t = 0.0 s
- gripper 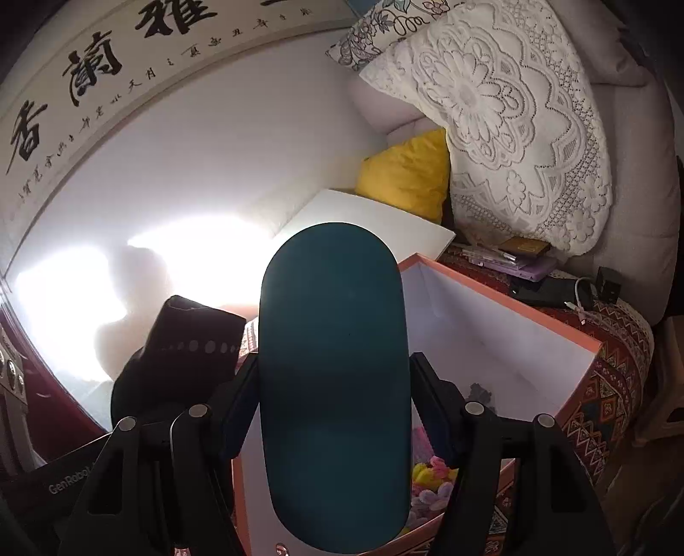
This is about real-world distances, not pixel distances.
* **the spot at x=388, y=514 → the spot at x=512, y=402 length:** 25.5 centimeters
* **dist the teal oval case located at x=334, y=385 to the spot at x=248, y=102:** 87.9 centimeters
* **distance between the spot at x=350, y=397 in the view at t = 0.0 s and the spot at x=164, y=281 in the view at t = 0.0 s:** 84.4 centimeters
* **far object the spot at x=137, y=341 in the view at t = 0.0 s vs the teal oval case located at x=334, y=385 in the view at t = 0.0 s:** the spot at x=137, y=341 in the view at t = 0.0 s
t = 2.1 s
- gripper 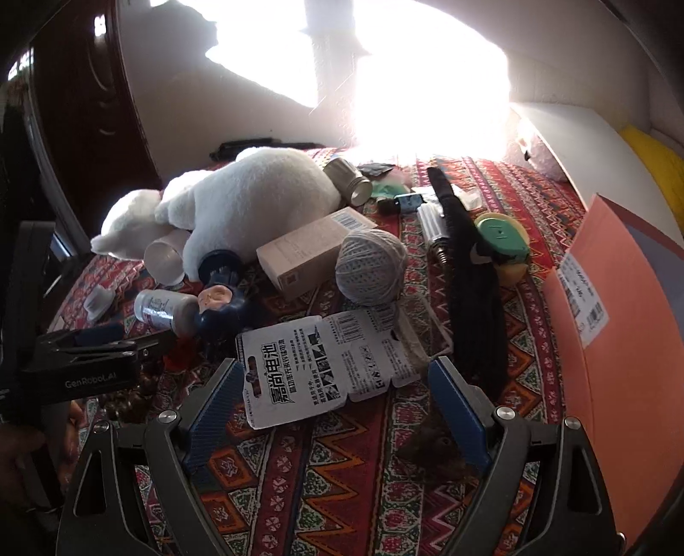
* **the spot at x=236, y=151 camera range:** 62.0 centimeters
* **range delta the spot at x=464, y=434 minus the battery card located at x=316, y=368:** -11.6 centimeters
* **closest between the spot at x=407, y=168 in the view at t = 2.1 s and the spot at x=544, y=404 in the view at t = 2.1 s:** the spot at x=544, y=404 in the view at t = 2.1 s
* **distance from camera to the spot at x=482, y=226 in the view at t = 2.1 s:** 24.3 centimeters
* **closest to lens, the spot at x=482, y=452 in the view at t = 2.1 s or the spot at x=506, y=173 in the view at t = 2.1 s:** the spot at x=482, y=452 in the view at t = 2.1 s
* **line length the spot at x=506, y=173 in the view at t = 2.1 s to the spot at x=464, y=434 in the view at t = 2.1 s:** 54.5 centimeters
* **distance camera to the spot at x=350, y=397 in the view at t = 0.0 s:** 8.9 centimeters
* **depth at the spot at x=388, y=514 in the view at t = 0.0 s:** 7.3 centimeters
